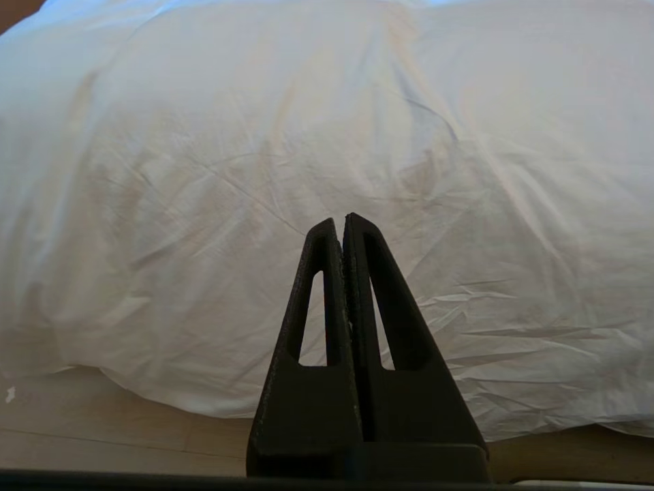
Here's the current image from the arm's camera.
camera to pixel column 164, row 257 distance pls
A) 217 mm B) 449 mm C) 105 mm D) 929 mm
B) 449 mm

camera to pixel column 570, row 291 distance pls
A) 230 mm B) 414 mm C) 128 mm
B) 414 mm

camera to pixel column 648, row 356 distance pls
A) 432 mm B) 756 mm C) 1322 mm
A) 432 mm

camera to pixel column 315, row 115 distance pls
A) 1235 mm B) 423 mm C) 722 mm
B) 423 mm

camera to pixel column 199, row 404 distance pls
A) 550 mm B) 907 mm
A) 550 mm

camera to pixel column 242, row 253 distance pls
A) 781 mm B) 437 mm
B) 437 mm

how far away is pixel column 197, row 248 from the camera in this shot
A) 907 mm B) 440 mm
B) 440 mm

